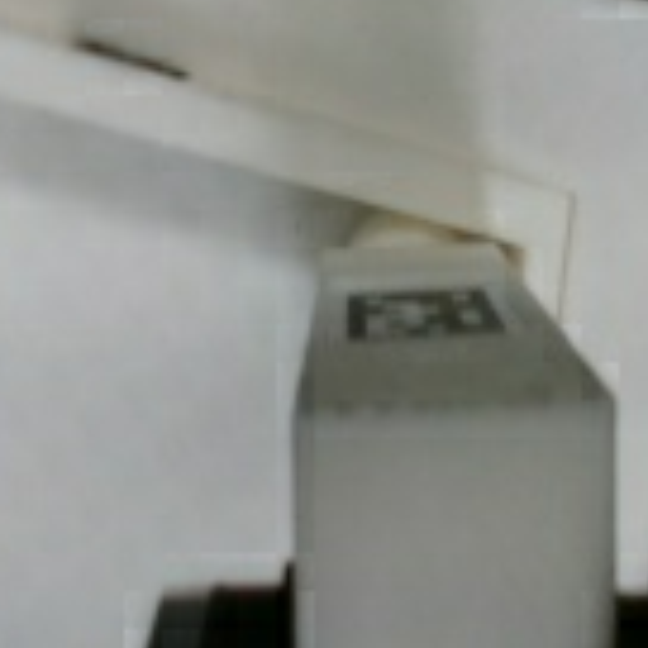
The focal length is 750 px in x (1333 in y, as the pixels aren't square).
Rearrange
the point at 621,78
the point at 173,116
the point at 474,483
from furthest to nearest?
the point at 173,116
the point at 621,78
the point at 474,483

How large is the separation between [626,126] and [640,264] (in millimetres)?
14

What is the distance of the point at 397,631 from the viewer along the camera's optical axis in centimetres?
7.2

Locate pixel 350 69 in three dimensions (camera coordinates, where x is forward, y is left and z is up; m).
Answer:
(0.134, -0.005, 0.026)

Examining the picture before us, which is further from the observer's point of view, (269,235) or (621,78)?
(269,235)

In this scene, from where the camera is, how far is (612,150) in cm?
12.4

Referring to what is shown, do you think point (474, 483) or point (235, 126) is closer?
point (474, 483)

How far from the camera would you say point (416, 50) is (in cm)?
13.0

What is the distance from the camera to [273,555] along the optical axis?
180 mm

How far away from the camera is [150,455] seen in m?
0.18

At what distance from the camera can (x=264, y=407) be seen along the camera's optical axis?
176mm

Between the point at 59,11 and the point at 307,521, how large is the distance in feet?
0.32

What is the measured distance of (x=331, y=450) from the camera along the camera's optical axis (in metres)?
0.07

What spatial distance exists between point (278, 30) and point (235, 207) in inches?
1.55

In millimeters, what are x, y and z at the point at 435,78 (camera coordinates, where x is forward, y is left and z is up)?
(130, -20, 24)

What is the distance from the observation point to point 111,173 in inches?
6.95

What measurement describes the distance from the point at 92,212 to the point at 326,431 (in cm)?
12.2

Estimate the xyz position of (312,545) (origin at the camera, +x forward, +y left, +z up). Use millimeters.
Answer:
(72, 1, -12)

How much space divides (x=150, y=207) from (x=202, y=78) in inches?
1.56

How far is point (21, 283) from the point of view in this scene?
0.609 ft

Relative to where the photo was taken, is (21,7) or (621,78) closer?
(621,78)

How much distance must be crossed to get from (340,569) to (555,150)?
73 millimetres

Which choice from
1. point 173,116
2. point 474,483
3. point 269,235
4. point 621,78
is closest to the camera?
point 474,483
